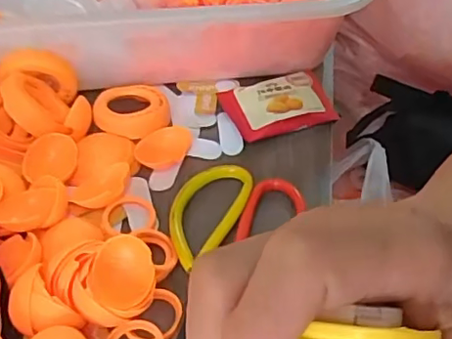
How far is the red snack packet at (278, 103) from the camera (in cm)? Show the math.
Edges: (228, 116), (325, 92)
Actual size: about 8.2 cm
Size in the image = sqrt((325 - 228)^2 + (116 - 92)^2) = 100 px
Focal length: about 560 px
Depth = focal length * actual size / size in the image = 560 * 8.2 / 100 = 45.9 cm
